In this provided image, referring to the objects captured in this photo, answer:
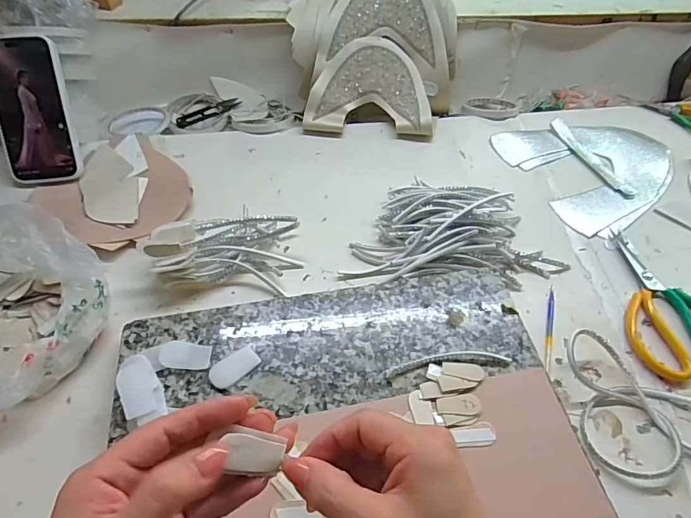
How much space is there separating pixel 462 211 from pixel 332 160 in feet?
0.687

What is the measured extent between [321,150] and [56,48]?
1.101 ft

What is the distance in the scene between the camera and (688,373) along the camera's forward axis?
0.420m

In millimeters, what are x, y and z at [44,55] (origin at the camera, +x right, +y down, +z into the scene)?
(-350, -238, 542)

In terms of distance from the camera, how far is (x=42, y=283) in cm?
46.9

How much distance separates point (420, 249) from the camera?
1.618 ft

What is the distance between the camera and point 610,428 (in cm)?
39.7

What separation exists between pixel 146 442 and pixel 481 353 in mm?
292

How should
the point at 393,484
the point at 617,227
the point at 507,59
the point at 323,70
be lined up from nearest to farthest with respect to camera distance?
the point at 393,484, the point at 617,227, the point at 323,70, the point at 507,59

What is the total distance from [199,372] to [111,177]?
309 millimetres

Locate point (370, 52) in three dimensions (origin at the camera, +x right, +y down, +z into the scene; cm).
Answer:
(3.8, -30.5, 66.0)

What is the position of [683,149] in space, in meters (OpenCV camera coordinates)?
(0.494, -0.160, 0.628)

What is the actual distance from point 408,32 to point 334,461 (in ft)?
2.020

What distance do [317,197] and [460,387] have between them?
0.301 meters

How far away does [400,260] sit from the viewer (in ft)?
1.617

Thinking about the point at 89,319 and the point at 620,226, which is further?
the point at 620,226

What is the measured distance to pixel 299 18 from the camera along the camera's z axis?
65.0 centimetres

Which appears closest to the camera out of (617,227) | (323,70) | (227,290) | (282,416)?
(282,416)

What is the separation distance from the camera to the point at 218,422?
24.3 centimetres

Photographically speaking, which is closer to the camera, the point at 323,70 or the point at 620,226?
the point at 620,226

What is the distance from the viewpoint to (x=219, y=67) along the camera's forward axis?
706mm

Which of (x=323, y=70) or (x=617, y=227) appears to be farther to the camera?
(x=323, y=70)

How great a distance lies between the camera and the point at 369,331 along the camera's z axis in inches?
16.87
